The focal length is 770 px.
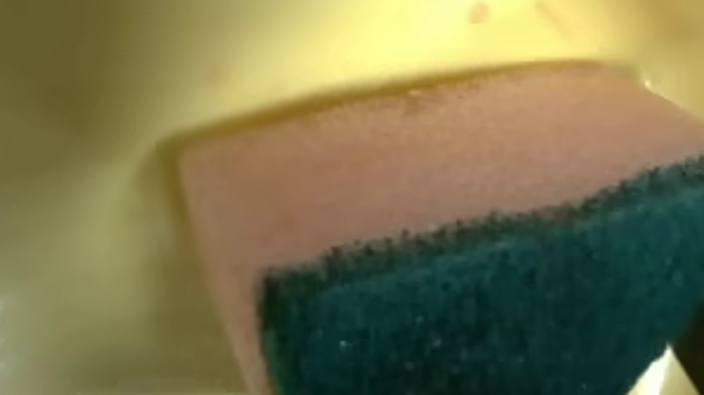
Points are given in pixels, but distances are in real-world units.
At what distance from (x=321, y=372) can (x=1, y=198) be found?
1.65 inches

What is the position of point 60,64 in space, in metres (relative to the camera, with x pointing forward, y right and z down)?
(0.081, -0.029, -0.013)

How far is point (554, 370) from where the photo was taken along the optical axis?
74 millimetres

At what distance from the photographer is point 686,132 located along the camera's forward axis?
79 millimetres

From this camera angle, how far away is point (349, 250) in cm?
6.8

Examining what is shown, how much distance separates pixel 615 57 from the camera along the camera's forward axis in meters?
0.089

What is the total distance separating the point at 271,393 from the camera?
7.1cm

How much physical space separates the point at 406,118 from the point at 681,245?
0.107 ft

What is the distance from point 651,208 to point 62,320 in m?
0.068

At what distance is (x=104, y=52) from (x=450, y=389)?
48mm

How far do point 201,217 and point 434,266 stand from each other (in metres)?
0.029

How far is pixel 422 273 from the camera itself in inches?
2.59

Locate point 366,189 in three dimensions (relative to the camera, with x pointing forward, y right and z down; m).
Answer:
(0.075, 0.002, -0.001)

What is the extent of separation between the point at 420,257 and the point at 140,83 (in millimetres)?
37

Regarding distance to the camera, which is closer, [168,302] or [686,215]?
[686,215]

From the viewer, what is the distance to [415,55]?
0.088 m

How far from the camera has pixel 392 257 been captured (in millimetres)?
67

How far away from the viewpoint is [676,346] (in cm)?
11.4

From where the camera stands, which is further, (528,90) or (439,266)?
(528,90)

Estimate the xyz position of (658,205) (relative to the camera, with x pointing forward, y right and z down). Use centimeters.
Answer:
(7.0, 2.9, 0.1)
